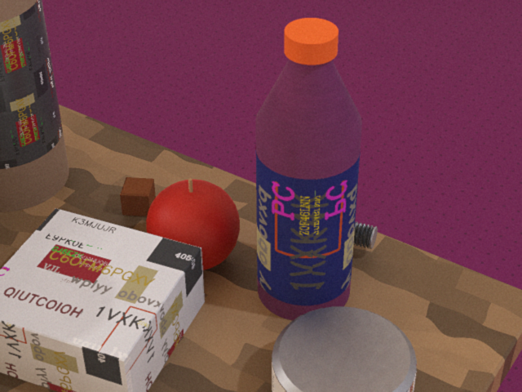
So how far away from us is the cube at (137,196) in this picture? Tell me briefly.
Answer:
Roughly 27.8 inches from the viewpoint.
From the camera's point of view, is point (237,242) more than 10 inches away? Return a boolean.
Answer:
True
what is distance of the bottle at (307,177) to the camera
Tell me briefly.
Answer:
Around 22.0 inches.
